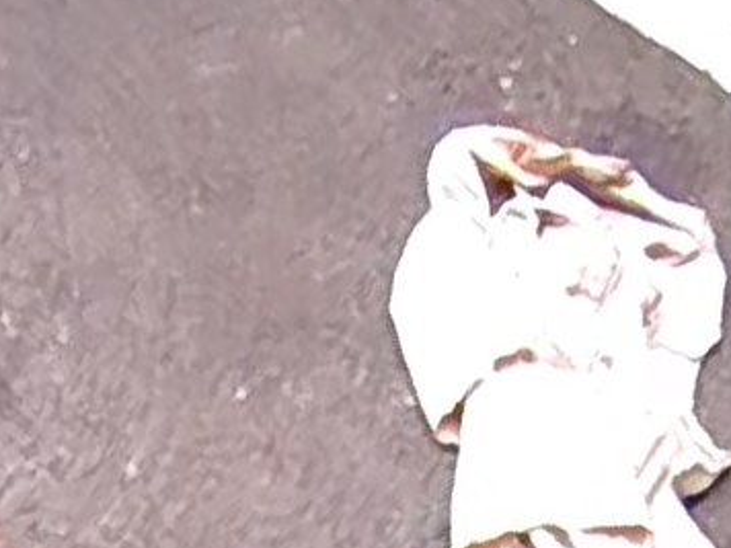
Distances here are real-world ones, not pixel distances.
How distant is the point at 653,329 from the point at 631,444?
0.10 metres

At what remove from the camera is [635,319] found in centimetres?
75.0

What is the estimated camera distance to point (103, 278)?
32.64 inches

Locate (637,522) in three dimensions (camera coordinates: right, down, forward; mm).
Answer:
(114, 104, 639)

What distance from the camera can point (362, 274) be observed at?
2.713ft

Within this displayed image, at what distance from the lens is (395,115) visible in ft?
3.03

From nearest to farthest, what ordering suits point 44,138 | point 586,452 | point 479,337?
1. point 586,452
2. point 479,337
3. point 44,138

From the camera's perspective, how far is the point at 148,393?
76.5 cm

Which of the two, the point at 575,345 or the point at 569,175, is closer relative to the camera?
the point at 575,345

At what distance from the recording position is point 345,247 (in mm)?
843

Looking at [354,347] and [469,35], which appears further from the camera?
[469,35]

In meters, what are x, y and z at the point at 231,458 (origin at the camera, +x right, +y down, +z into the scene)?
(-0.063, 0.087, 0.729)

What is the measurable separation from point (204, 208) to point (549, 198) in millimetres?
196

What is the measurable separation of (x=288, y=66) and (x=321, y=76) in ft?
0.07

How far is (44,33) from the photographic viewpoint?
101.3 cm

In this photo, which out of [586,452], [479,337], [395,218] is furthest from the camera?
[395,218]

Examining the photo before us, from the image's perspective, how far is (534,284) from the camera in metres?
0.76

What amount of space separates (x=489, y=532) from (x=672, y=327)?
0.16m

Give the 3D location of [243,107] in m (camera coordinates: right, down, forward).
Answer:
(-0.072, -0.098, 0.930)

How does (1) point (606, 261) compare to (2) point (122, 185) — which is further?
(2) point (122, 185)

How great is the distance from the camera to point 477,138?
31.92 inches

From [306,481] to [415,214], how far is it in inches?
7.09

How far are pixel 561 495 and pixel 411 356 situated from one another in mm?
138
